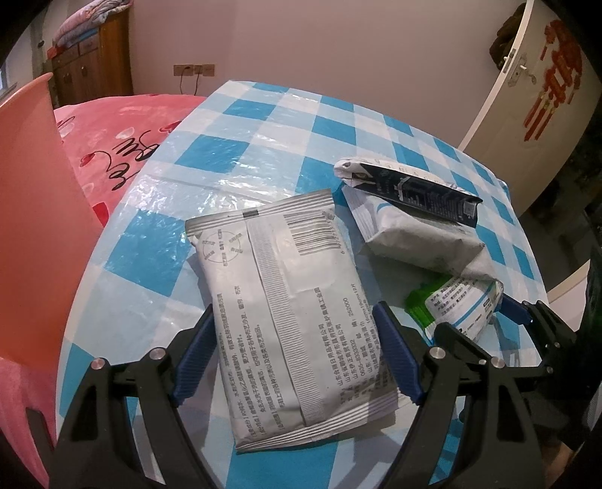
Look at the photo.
Q: distance from camera to the grey foil packet at (294, 301)?
A: 10.2 cm.
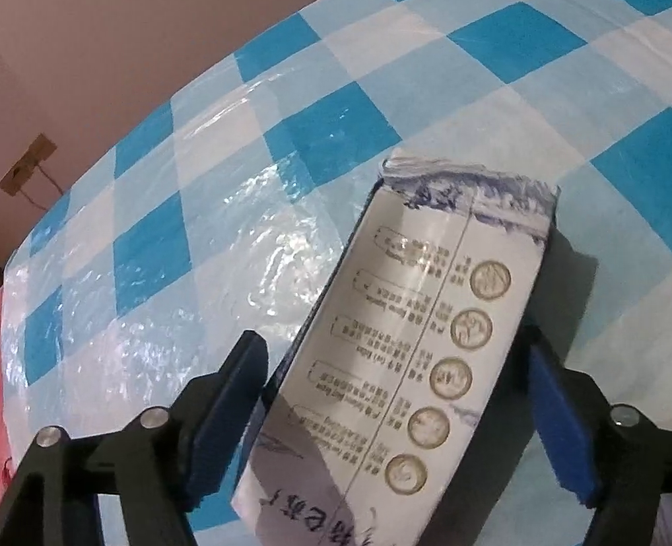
Q: distance from camera to the table at (528, 63)?
A: 16.1 cm.
